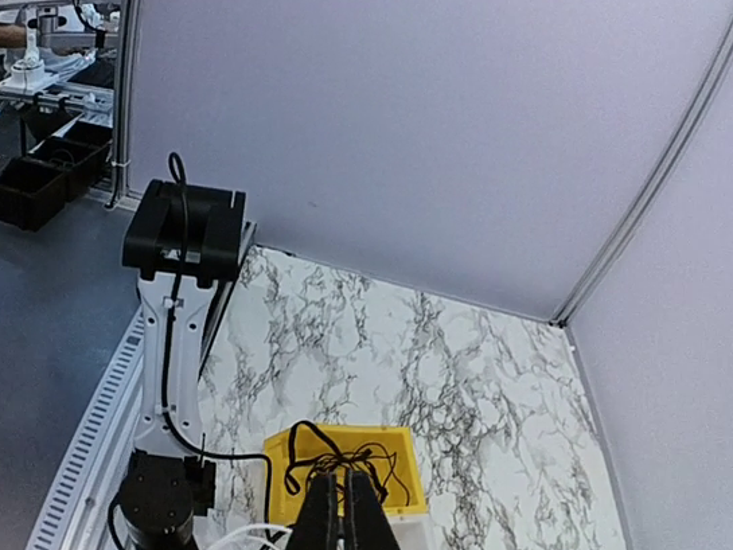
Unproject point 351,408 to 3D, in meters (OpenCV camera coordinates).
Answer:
(-0.020, 0.195, 0.663)

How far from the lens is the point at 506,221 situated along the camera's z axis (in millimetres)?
900

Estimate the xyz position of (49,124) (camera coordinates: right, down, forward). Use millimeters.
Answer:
(-951, -449, 1115)

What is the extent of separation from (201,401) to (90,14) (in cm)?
77.6

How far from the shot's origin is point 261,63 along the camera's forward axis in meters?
0.72

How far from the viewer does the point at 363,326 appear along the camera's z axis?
2.625ft

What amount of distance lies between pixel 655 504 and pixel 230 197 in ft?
2.53

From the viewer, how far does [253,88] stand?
746 millimetres

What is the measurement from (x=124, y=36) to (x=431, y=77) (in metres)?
0.54

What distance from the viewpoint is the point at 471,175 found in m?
0.84

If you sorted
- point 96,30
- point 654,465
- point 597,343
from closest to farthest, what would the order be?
point 654,465, point 96,30, point 597,343

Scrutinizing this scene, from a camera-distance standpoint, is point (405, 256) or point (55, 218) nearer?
point (55, 218)

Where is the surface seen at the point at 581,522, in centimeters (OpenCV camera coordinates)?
(34.5, 39.2, 61.3)

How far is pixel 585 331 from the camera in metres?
0.95

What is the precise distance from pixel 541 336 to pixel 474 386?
0.843 ft

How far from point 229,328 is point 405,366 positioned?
293mm

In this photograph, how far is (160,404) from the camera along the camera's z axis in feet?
1.16

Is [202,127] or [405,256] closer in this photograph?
[202,127]

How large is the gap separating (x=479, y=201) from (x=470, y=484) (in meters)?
0.52

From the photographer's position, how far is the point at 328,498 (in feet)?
0.27

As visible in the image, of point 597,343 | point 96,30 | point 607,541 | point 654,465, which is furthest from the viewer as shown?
point 597,343

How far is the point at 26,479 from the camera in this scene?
1.352ft

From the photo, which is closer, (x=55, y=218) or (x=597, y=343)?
(x=55, y=218)
